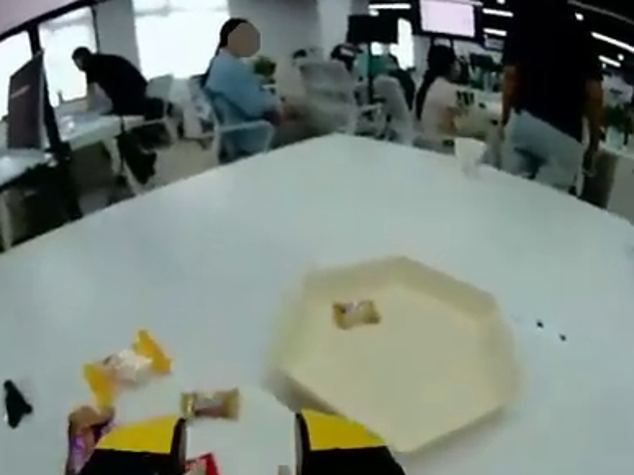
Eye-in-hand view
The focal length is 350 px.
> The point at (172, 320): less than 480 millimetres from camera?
Yes
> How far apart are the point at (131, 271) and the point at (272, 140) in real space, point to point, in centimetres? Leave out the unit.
161.9
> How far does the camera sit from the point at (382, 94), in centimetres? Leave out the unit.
217.4
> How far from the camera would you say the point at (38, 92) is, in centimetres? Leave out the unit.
49.8
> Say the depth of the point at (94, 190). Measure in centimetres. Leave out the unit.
215.8
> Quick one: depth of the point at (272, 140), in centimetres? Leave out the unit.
189.2
